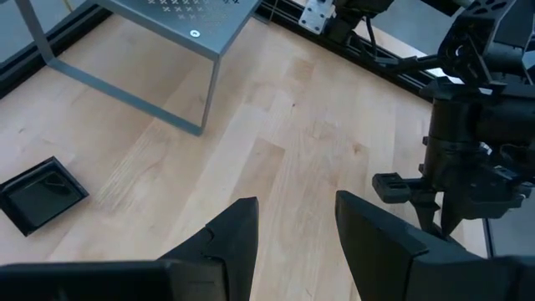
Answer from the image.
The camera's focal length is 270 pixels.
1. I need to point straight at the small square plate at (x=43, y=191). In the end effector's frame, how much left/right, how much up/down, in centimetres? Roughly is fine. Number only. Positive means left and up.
25, -8
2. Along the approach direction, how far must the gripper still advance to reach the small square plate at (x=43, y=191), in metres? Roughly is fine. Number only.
0.15
